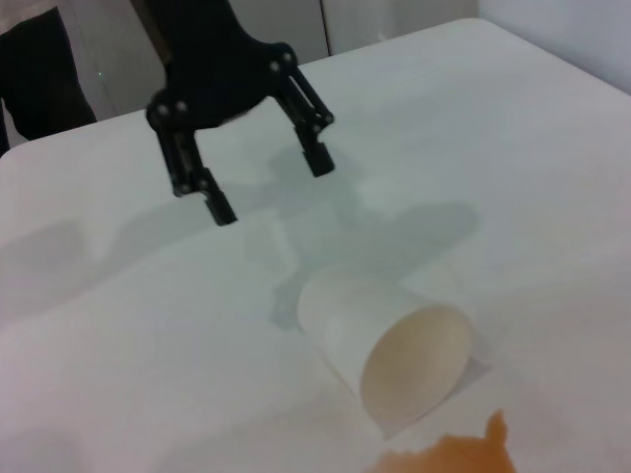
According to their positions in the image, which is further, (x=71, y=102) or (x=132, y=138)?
(x=71, y=102)

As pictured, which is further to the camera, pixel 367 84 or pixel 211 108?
pixel 367 84

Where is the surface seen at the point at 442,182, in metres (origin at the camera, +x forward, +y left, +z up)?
(0.540, -0.109, 0.046)

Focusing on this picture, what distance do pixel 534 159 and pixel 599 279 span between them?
156mm

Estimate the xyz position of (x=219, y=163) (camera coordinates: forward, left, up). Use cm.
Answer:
(62.4, 9.5, 7.2)

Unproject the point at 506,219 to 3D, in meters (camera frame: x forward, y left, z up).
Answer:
(0.488, -0.148, 0.013)

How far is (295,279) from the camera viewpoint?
0.47 meters

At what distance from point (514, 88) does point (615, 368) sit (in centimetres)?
37.0

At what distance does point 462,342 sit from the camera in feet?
1.27

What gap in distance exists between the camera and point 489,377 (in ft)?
1.23

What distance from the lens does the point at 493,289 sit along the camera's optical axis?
43.0cm

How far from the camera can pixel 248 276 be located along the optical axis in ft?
1.58

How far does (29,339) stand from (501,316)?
33.1 cm

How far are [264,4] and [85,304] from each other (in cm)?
146.0

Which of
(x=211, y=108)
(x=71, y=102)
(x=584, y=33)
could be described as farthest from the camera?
(x=71, y=102)

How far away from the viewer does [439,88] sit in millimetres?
681

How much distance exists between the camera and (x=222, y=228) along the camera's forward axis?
1.755 feet

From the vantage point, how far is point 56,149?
0.70m

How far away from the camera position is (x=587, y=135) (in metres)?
0.56

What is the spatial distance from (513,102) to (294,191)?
245 millimetres

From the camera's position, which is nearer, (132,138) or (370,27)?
(132,138)

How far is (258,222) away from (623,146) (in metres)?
0.32

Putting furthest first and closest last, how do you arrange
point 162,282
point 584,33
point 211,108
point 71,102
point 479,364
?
1. point 71,102
2. point 584,33
3. point 162,282
4. point 479,364
5. point 211,108
